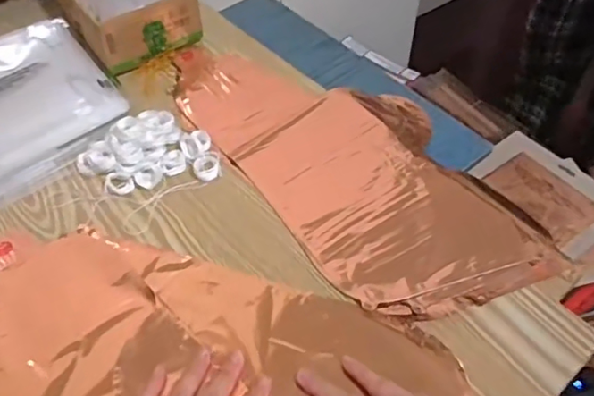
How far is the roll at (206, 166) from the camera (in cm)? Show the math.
Endpoints: (207, 152), (207, 181)
True size ≈ 2.9 cm
Size in the image = 181 − 152 = 29 px
Focal length ≈ 560 px
Distance = focal length × true size / size in the image = 560 × 2.9 / 29 = 56.0 cm
